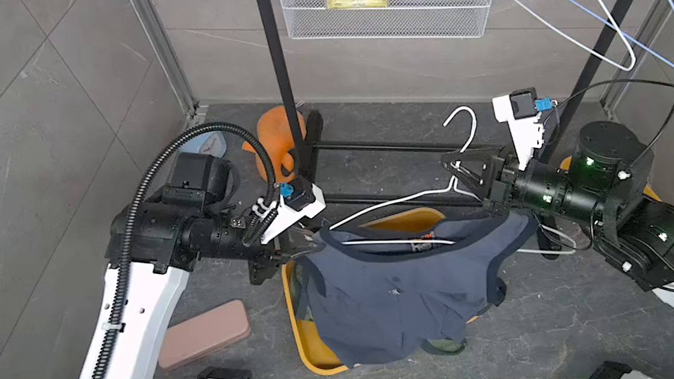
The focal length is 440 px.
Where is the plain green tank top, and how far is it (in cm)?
(446, 344), 76.5 cm
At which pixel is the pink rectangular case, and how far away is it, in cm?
(183, 340), 83.9 cm
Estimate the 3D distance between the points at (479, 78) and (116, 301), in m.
1.011
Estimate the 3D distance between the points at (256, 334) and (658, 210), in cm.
71.4
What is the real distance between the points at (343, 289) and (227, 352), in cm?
31.0
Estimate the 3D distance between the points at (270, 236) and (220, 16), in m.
0.703
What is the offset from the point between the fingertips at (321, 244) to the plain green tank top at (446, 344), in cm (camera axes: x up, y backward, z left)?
-20.5, -12.9, -20.1
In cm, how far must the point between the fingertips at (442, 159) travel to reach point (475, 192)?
6.3
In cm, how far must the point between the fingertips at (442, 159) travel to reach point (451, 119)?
6.4
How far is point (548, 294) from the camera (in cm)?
89.5
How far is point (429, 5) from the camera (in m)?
0.903
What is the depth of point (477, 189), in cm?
55.8
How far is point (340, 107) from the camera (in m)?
1.234
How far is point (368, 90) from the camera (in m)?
1.241
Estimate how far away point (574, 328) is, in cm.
85.2
